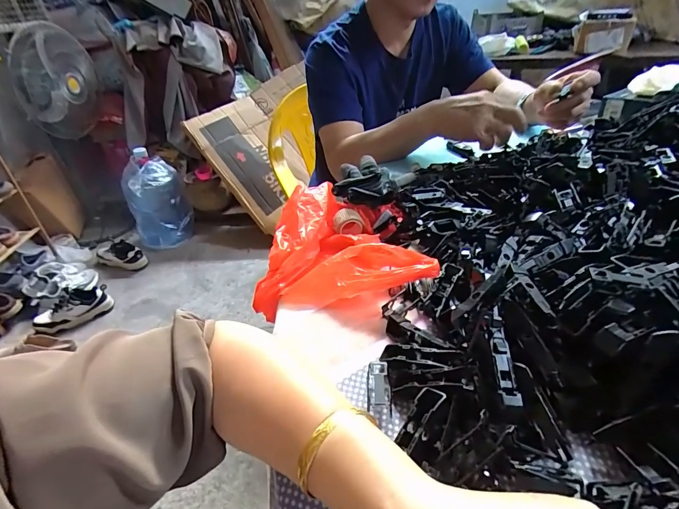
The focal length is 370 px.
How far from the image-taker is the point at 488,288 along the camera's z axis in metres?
0.284

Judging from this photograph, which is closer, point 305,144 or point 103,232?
point 305,144

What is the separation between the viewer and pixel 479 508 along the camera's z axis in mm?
162

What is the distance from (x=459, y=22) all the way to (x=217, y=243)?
184.9 centimetres

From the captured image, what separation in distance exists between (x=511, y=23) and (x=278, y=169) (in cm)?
167.8

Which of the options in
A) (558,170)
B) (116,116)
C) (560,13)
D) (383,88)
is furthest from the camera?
(116,116)

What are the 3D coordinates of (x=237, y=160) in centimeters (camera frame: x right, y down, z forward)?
(-58.3, -53.8, 212.6)

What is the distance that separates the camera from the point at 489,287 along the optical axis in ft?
0.932

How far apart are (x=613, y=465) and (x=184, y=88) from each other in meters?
2.798

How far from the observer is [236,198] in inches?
86.66

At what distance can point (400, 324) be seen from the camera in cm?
33.2

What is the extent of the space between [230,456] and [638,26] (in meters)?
2.651

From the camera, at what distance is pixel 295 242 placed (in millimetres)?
431

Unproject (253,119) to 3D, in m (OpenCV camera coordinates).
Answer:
(-0.524, -0.818, 2.267)

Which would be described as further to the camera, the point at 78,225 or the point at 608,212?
the point at 78,225

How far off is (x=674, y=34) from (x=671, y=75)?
1.805m

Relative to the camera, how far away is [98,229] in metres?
2.424

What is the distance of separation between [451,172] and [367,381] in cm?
37.0

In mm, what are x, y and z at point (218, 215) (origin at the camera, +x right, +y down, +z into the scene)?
(-751, -242, 2322)

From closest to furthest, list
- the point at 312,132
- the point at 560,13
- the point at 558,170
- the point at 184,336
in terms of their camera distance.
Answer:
1. the point at 184,336
2. the point at 558,170
3. the point at 312,132
4. the point at 560,13

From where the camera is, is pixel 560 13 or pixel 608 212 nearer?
pixel 608 212

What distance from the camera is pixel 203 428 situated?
0.834 feet

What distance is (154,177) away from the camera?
2.030m
